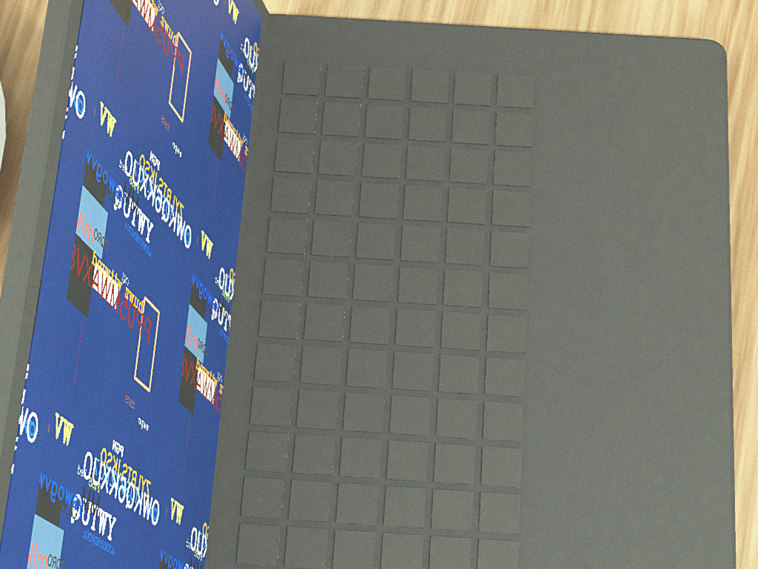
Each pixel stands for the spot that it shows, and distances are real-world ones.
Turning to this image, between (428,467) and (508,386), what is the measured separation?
47 mm

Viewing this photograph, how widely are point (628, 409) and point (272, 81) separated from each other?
0.21 meters

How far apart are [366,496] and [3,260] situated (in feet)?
0.63

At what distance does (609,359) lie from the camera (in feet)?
2.14

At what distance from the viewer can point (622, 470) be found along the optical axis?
63.4 cm

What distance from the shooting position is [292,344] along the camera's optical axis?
0.65m

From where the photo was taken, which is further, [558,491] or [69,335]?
[558,491]

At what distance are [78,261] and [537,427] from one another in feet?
0.74

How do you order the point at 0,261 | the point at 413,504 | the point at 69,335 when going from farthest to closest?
the point at 0,261 > the point at 413,504 > the point at 69,335

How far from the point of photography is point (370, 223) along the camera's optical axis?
0.67m

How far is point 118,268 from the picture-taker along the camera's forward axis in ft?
1.74

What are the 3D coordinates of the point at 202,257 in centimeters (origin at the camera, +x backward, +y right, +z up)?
(-61.4, -6.9, 1.1)

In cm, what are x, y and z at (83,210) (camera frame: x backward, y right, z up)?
(-50.2, -9.5, 2.4)

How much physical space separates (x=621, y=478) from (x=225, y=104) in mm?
222

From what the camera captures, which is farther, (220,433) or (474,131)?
(474,131)

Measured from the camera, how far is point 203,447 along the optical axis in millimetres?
611

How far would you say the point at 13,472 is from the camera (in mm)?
450

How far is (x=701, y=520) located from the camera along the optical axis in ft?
2.06

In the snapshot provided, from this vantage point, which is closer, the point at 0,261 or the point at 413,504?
the point at 413,504

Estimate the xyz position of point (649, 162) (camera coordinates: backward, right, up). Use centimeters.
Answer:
(-68.4, 11.8, 5.3)

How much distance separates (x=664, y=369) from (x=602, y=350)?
0.03 metres

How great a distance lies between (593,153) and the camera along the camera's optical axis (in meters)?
0.69

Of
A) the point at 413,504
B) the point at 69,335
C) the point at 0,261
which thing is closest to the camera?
the point at 69,335
